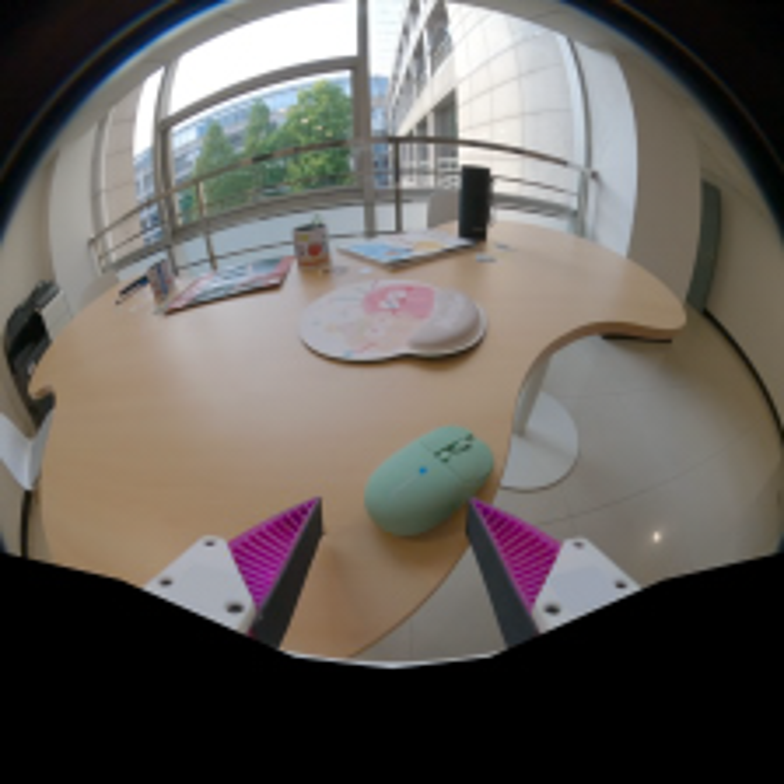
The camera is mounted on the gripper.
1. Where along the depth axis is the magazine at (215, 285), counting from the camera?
55.5 cm
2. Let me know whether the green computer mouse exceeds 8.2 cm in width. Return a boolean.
false
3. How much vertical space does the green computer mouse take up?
3.5 cm
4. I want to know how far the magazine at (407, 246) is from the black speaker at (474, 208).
23.1 cm
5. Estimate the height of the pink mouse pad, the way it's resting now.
2.1 cm
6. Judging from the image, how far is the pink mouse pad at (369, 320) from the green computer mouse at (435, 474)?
25.7 cm
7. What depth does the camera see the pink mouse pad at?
39.2 cm
